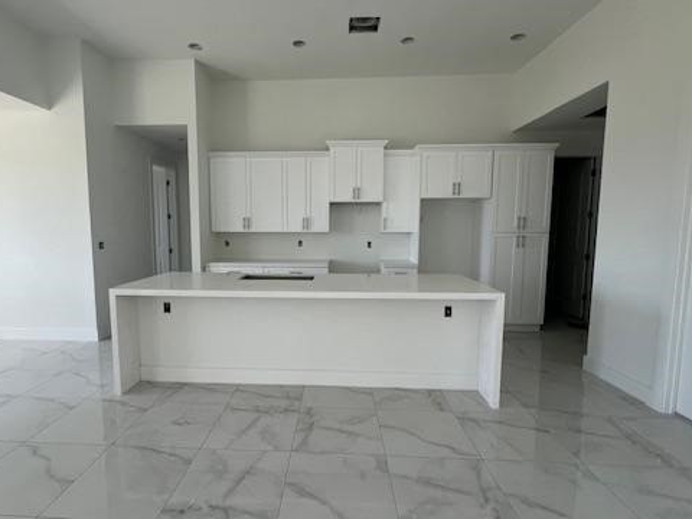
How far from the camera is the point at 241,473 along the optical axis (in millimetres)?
1875

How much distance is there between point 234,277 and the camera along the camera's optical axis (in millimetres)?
3149

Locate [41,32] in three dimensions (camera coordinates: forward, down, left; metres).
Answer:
(3.44, -2.33, 3.14)

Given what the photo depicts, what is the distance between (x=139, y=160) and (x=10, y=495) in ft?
13.6

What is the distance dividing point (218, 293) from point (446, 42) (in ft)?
11.7

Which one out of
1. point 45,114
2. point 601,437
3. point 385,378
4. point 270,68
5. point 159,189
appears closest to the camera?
point 601,437

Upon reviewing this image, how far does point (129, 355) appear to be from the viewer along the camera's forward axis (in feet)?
9.09

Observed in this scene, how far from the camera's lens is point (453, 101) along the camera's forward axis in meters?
5.01

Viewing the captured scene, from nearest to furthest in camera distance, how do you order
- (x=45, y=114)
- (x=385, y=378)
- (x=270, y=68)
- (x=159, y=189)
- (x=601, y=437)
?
(x=601, y=437) < (x=385, y=378) < (x=45, y=114) < (x=270, y=68) < (x=159, y=189)

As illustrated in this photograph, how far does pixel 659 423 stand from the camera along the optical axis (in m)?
2.62

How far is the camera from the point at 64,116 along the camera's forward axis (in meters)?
3.62

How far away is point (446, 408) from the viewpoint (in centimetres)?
268

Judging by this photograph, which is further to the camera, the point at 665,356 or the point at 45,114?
the point at 45,114

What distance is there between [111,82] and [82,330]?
2.94 meters

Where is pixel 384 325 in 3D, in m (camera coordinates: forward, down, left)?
(2.91, 0.52, -0.29)

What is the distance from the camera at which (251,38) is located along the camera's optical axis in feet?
12.2

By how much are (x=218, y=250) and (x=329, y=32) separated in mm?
3026

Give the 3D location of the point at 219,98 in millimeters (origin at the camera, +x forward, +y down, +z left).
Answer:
(4893, -2235, 1770)

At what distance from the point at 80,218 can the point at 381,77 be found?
4112 mm

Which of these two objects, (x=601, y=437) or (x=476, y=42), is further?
(x=476, y=42)

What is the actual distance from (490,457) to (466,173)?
10.9ft

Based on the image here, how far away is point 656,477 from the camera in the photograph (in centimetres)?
206

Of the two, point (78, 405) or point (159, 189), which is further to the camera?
point (159, 189)
